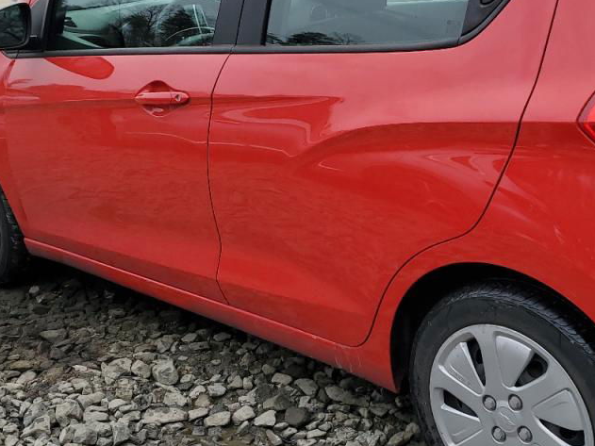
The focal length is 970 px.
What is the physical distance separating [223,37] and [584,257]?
4.80 ft

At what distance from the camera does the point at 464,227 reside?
8.05ft

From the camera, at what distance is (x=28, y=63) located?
3938 mm

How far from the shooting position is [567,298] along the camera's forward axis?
230 cm

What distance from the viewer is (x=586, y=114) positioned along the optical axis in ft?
7.20

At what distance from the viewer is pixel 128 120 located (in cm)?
346

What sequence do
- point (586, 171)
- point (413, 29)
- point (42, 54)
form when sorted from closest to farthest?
point (586, 171) < point (413, 29) < point (42, 54)

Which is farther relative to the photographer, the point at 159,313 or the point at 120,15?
the point at 159,313

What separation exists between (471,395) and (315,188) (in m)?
0.74

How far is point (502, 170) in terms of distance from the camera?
92.9 inches

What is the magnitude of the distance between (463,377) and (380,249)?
1.38ft

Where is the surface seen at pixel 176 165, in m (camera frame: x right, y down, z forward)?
(-0.40, -0.19, 3.32)

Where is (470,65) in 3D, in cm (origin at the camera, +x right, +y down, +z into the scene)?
(44, -40, 245)

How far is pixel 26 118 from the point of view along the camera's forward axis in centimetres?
398

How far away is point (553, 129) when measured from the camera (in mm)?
2250

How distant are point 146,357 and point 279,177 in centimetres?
128

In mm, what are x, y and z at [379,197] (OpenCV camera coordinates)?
(225, -70, 2662)

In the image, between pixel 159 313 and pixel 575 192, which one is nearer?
pixel 575 192

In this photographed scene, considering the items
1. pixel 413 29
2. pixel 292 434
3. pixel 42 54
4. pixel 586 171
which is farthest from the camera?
pixel 42 54

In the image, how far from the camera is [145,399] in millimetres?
3608

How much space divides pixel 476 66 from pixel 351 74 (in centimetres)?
42

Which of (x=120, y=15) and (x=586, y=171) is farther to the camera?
(x=120, y=15)

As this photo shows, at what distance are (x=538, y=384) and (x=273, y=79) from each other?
1191 mm
